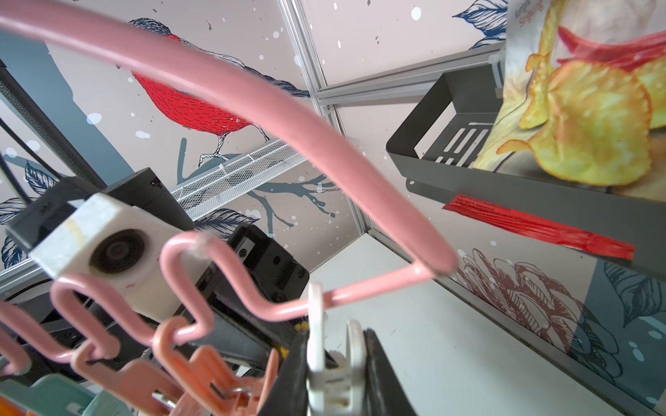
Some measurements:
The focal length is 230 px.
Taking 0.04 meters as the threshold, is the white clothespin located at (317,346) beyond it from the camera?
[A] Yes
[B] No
[A]
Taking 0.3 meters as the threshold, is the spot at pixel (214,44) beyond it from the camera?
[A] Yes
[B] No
[A]
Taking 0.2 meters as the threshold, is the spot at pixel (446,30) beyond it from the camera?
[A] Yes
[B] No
[A]
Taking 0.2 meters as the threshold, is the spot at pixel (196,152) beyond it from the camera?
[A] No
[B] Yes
[B]
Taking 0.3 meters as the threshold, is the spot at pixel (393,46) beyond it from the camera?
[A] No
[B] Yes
[B]
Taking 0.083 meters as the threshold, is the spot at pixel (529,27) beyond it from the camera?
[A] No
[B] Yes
[B]
